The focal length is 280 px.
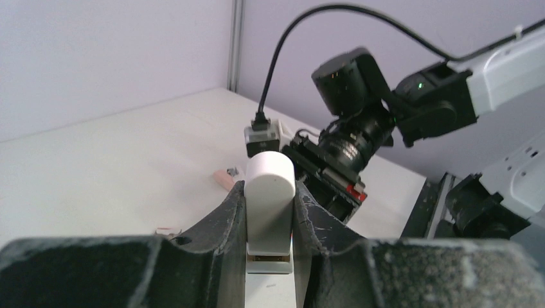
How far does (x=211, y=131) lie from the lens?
0.691 metres

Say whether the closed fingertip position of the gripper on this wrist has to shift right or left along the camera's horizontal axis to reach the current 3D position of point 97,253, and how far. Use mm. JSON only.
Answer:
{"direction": "left", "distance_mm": 19}

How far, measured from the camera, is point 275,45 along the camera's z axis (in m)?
0.848

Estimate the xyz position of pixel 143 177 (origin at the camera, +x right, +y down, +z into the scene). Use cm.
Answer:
(-24.4, 3.9, 51.3)

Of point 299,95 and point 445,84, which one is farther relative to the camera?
point 299,95

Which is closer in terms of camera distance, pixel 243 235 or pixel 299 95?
pixel 243 235

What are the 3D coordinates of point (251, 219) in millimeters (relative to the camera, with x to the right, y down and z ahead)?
(-10, 28, 122)

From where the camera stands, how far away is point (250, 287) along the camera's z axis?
1.201 feet

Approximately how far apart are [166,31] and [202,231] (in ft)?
2.524

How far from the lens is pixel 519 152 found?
355mm

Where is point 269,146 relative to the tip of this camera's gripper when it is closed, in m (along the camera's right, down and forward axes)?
(-0.004, -0.029, 0.188)

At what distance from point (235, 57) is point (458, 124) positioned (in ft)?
2.580

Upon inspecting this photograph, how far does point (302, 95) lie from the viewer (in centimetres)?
85.6

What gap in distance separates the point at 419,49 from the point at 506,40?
1.263 feet

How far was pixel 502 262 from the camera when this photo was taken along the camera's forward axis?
0.033 meters

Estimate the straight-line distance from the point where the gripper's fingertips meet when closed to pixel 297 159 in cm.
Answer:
14.1

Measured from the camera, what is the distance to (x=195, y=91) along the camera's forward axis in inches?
34.72

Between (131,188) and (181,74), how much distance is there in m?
0.446

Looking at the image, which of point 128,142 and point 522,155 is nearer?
point 522,155

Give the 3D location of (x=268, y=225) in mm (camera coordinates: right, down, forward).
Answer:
(-3, 31, 124)

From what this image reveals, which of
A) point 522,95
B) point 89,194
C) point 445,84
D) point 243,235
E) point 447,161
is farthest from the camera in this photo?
point 447,161

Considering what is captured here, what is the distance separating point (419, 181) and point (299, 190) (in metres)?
0.615

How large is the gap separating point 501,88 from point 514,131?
425 mm

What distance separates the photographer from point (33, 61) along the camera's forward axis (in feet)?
1.727

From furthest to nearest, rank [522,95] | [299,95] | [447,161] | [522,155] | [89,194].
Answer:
[299,95], [447,161], [522,95], [89,194], [522,155]

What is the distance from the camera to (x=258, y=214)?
121 millimetres

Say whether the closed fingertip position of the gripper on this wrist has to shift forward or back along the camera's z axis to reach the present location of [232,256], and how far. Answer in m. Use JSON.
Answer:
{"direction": "back", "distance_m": 0.073}
